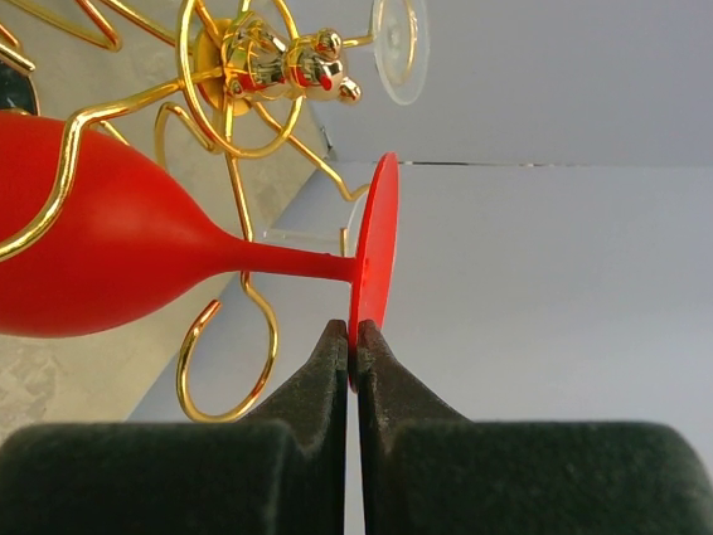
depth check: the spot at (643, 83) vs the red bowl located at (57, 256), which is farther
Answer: the spot at (643, 83)
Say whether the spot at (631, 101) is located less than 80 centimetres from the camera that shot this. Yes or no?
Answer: yes
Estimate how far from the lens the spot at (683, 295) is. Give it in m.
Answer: approx. 0.470 metres
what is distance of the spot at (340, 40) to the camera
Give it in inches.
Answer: approx. 6.2 inches
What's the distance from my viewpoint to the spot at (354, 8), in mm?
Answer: approx. 605 millimetres
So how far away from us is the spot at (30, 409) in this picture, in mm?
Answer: approx. 413 millimetres
